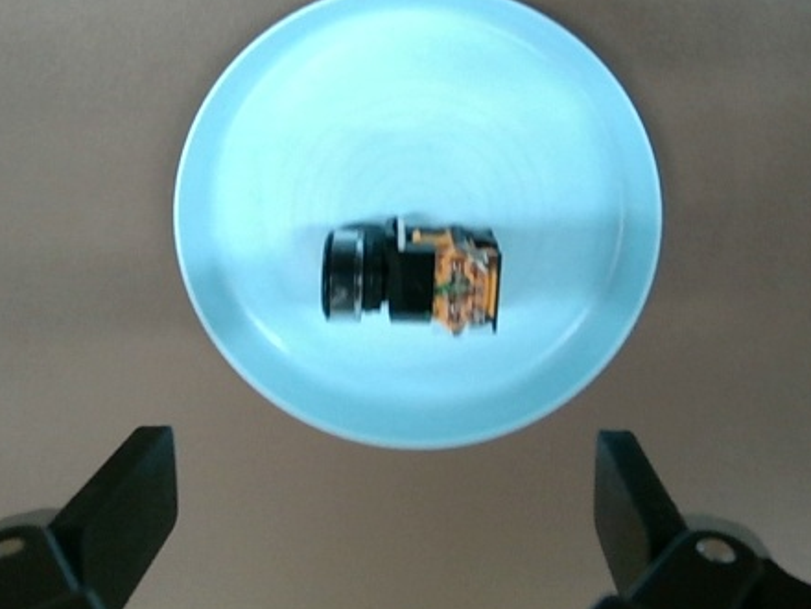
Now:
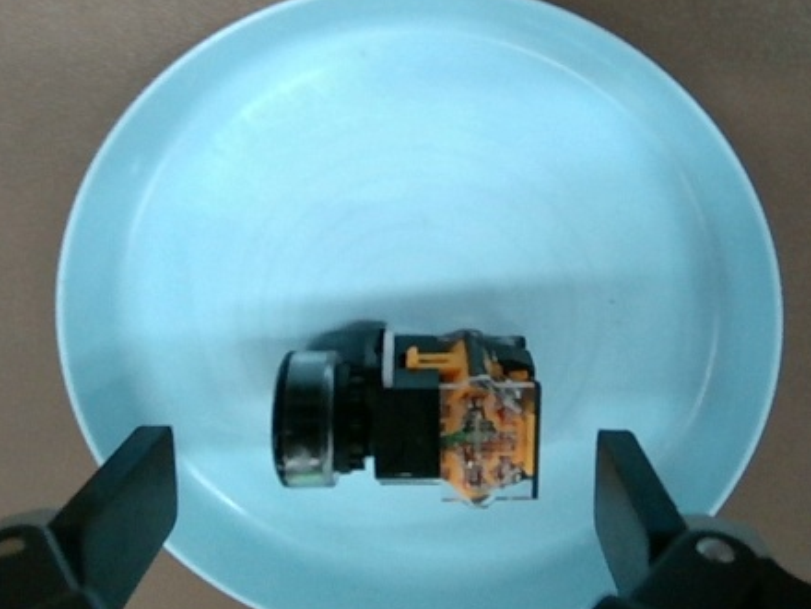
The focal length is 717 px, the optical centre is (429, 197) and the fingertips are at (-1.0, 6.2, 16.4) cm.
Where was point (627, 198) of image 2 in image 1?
[567, 139]
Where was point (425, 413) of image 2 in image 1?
[425, 270]
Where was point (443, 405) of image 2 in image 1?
[437, 264]
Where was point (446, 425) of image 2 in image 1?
[438, 278]
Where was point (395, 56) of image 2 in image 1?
[414, 33]
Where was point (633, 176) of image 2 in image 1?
[571, 124]
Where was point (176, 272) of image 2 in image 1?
[252, 174]
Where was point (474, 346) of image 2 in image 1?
[457, 232]
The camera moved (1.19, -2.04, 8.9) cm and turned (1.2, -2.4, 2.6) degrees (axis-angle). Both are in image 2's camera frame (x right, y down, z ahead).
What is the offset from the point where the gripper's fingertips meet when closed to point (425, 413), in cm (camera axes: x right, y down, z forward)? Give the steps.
Same point in image 1: (425, 270)
Lens distortion: small
Corrected for the turn = (425, 270) rotated by (-1.2, 2.4, -2.6) degrees = (459, 285)
Disparity in y = 285 - 413 = -128 px
Pixels from centre = 285 - 197 = 88 px
Depth = (focal length * move down - pixels from centre * move ahead) / disparity = (717 * (-2.04) - 88 * 8.9) / (-128) = (-1462.68 - 783.2) / (-128) = -2245.88 / (-128) = 17.5 cm
Right of the camera = (x - centre x) * depth / focal length = (425 - 429) * 17.5 / 717 = -0.1 cm
Down from the camera = (y - centre y) * depth / focal length = (413 - 197) * 17.5 / 717 = 5.3 cm
Offset = (right, down, depth) - fingertips = (-0.1, 5.3, 17.5) - (-1.0, 6.2, 16.4) = (0.9, -0.9, 1.1) cm
Between the fingers? maybe
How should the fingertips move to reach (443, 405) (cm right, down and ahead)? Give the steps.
Same point in image 1: (437, 264)
Lens distortion: small
Corrected for the turn = (437, 264) rotated by (-1.2, 2.4, -2.6) degrees = (470, 278)
Disparity in y = 278 - 405 = -127 px
Pixels from centre = 278 - 197 = 81 px
Depth = (focal length * move down - pixels from centre * move ahead) / disparity = (717 * (-2.04) - 81 * 8.9) / (-127) = (-1462.68 - 720.9) / (-127) = -2183.58 / (-127) = 17.2 cm
Right of the camera = (x - centre x) * depth / focal length = (443 - 429) * 17.2 / 717 = 0.3 cm
Down from the camera = (y - centre y) * depth / focal length = (405 - 197) * 17.2 / 717 = 5.0 cm
Offset = (right, down, depth) - fingertips = (0.3, 5.0, 17.2) - (-1.0, 6.2, 16.4) = (1.3, -1.2, 0.8) cm
Between the fingers? maybe
